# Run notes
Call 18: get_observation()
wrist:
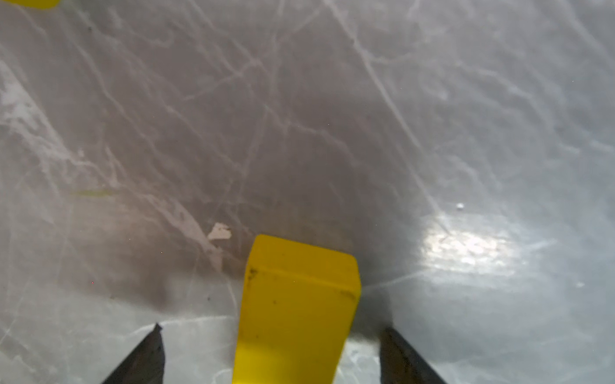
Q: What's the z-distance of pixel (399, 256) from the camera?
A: About 8.9cm
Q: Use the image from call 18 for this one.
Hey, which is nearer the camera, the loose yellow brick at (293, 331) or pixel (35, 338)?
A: The loose yellow brick at (293, 331)
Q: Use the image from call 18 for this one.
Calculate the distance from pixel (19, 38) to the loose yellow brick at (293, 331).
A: About 10.6cm
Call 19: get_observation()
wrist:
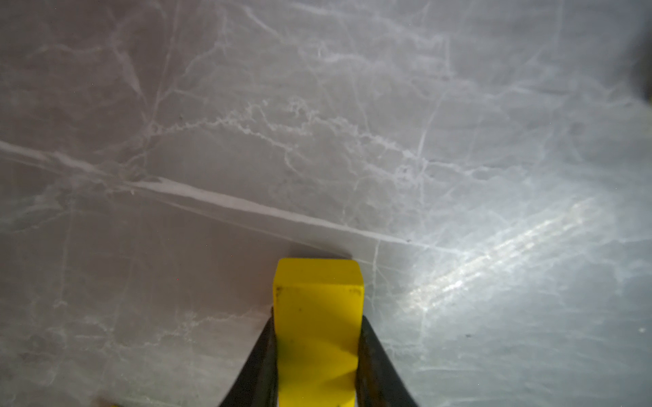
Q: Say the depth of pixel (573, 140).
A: About 6.8cm
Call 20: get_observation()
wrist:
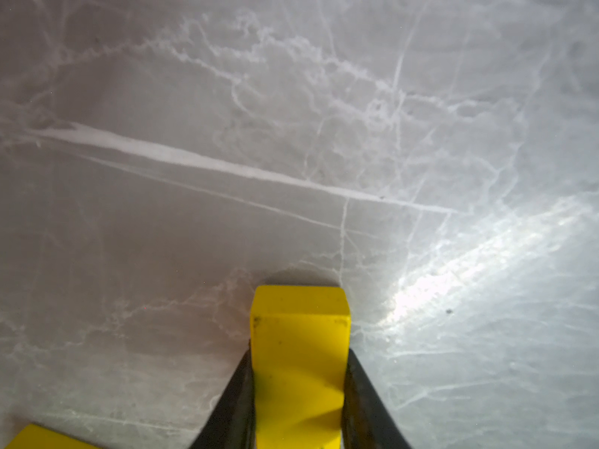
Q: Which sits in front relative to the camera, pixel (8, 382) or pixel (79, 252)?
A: Pixel (79, 252)
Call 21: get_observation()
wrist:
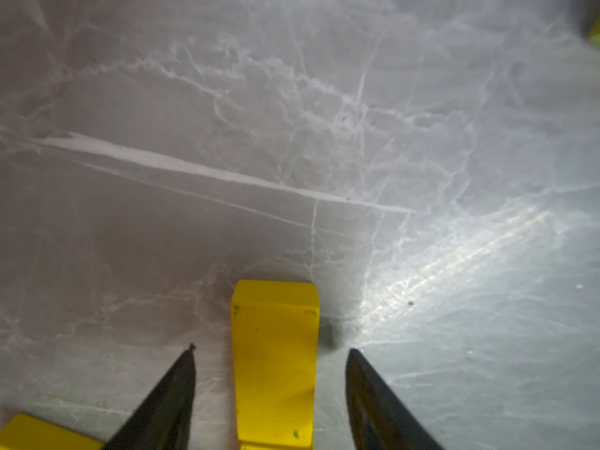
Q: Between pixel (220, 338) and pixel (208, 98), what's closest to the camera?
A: Pixel (208, 98)
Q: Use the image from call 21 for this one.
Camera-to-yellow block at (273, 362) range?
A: About 9.0cm
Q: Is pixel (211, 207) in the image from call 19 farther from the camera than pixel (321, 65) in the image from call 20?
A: Yes
